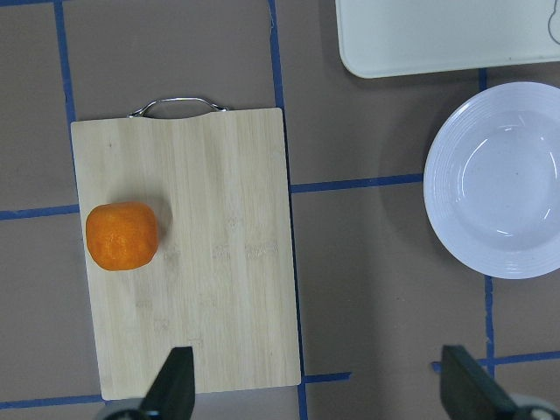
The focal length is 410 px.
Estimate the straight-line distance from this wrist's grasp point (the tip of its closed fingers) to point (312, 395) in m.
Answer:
0.394

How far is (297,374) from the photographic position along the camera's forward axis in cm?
49.9

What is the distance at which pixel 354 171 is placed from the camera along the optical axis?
0.487 metres

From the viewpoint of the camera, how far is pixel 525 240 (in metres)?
0.482

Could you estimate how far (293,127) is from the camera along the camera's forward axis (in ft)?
1.575

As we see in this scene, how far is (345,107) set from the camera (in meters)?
0.479

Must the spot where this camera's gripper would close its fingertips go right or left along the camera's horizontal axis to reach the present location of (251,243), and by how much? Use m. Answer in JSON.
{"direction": "left", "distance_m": 0.049}

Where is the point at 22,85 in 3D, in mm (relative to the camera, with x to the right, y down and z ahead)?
(-300, -146, 467)

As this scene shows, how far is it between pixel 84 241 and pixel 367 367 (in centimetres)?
37.9

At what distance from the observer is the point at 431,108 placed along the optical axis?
482 millimetres

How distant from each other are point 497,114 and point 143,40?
411mm

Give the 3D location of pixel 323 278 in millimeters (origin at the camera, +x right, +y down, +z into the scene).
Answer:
(50, 83, 499)

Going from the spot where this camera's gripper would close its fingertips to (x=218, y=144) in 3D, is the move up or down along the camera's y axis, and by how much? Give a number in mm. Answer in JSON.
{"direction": "up", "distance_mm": 134}

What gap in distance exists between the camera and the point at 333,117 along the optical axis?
1.576ft

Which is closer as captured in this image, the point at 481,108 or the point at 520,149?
the point at 481,108

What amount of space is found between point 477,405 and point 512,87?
0.430 m

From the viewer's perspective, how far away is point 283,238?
479mm

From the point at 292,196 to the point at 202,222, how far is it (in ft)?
0.364

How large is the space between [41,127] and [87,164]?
0.243ft

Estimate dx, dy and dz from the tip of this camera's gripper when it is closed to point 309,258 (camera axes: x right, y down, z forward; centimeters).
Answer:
(2.1, 0.0, 33.6)

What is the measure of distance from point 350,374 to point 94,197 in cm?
37.8

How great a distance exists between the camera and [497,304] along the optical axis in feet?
1.668

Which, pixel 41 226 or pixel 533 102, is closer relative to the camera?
pixel 533 102

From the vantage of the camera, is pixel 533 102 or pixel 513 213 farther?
pixel 513 213

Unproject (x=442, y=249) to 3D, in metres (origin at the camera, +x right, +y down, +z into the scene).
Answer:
(0.197, 0.047, 0.499)
